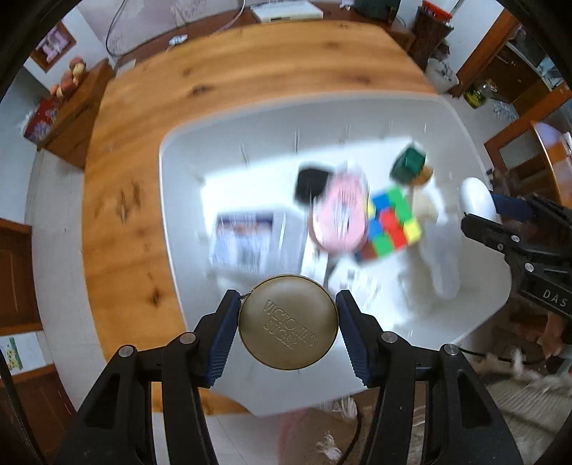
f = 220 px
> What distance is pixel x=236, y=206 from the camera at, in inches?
9.1 in
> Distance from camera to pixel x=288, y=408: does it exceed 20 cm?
no
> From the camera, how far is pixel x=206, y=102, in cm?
25.4 cm
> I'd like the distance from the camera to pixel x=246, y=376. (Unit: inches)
7.4 in
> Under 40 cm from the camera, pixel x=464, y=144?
yes
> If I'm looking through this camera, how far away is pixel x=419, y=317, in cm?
21.2 cm
